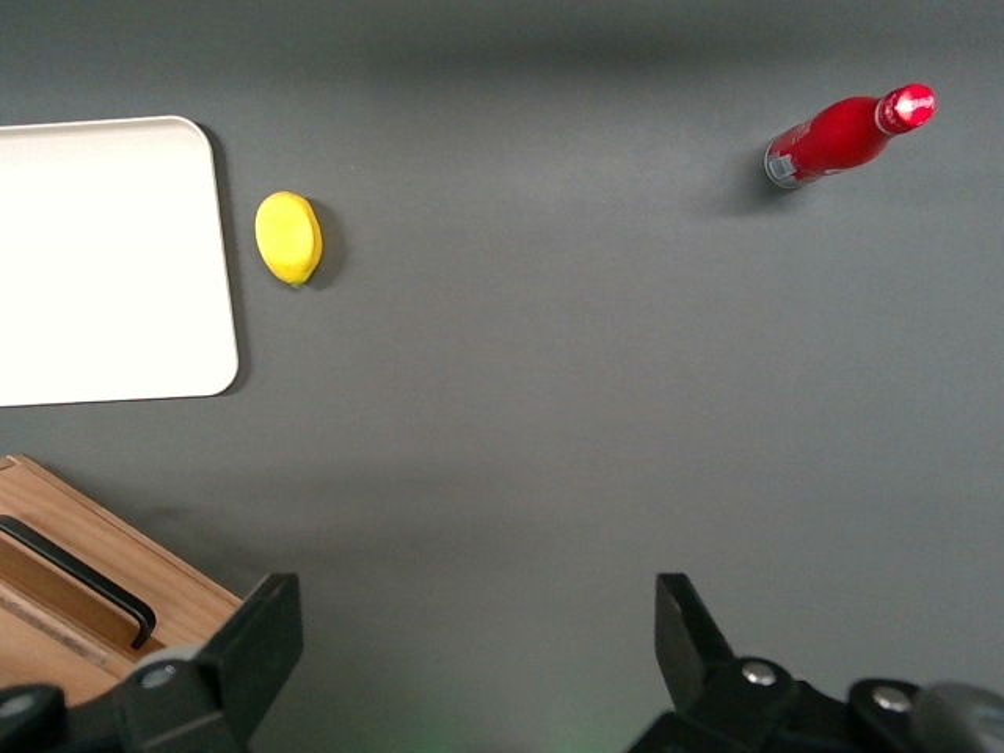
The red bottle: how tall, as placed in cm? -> 20.3 centimeters
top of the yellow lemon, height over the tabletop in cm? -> 4.1 centimeters
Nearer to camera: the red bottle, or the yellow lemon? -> the red bottle
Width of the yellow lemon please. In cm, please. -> 5.9 centimeters
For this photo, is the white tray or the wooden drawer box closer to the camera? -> the wooden drawer box
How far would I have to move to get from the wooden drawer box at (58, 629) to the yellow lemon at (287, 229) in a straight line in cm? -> 38.5 centimeters
